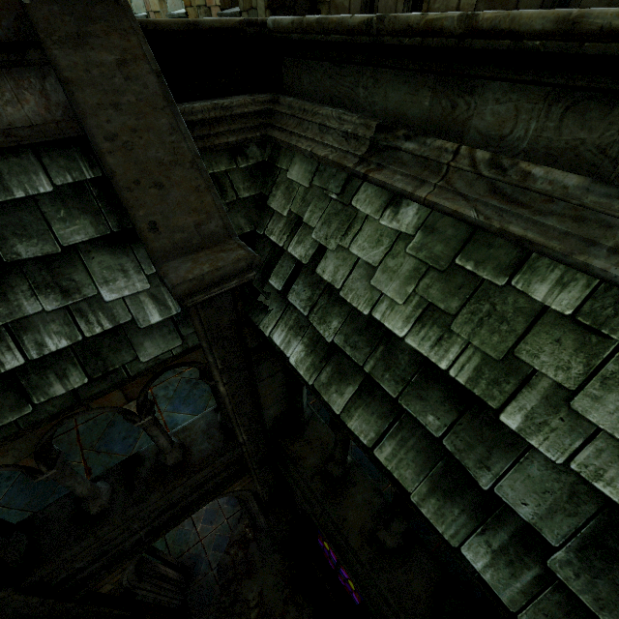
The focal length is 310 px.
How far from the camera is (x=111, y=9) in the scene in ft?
7.72

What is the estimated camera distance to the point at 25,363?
247 cm

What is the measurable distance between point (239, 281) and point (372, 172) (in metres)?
1.42

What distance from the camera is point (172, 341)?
2951 millimetres

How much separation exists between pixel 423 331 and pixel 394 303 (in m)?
0.30

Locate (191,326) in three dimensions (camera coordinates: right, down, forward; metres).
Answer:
(-1.16, 0.17, 3.04)

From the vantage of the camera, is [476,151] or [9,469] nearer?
[476,151]

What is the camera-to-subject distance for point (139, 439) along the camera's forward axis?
18.6 ft

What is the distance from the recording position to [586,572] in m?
1.46

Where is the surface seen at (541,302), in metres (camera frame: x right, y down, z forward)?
(1.30, -0.04, 1.74)

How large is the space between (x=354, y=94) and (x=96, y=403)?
12.7 feet

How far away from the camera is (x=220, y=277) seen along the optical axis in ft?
7.65

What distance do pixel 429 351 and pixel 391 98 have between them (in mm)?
2052

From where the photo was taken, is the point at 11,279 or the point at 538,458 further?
the point at 11,279

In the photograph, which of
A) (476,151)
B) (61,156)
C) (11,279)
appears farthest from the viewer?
(61,156)

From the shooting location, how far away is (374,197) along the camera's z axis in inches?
99.0

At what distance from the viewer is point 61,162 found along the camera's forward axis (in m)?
2.64

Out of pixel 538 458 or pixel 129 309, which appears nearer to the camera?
pixel 538 458

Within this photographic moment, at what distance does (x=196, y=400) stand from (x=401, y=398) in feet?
17.0

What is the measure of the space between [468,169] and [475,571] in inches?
95.9

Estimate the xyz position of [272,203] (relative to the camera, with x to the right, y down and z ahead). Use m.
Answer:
(-0.40, -1.14, 3.32)

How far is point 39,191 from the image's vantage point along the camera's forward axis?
256cm

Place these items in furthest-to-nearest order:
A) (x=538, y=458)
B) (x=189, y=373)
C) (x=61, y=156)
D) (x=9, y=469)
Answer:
(x=189, y=373) → (x=9, y=469) → (x=61, y=156) → (x=538, y=458)
